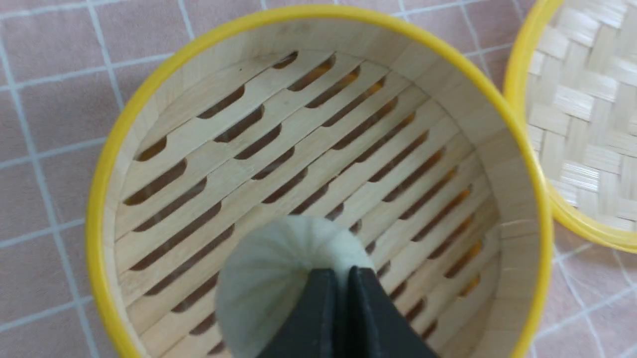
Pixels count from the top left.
[request] Tell me the distance between the beige-grey steamed bun seen at (278, 269) and the surface at (189, 226). In millimetres, please. A rough figure will do. Return JSON.
[reply] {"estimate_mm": 117}
[request] how about the surface at (399, 249), is it farther than 360 mm from the camera
Return JSON.
[reply] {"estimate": false}
[request] How far does the camera sit from the surface at (504, 292)? In millimetres, please. A rough figure will do. Return JSON.
[reply] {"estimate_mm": 244}
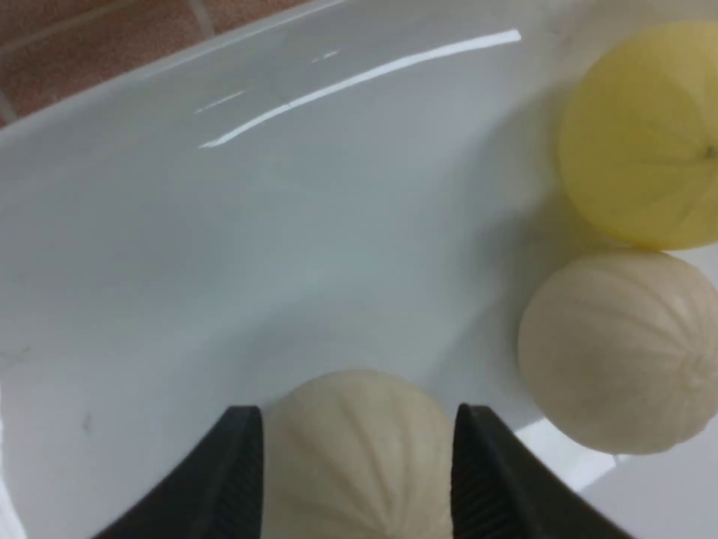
[request] Tell me the distance between the yellow bun seen at (678, 135) and the plate seen at (151, 263). In millimetres, please. A rough figure will do. Return JSON.
[reply] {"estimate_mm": 123}
[request] how about the plate seen at (151, 263), is it farther than 300 mm from the camera
Return JSON.
[reply] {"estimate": false}
[request] How far does the camera sit from the yellow bun seen at (678, 135)? In millimetres, please. A rough figure will do. Return JSON.
[reply] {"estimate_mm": 155}
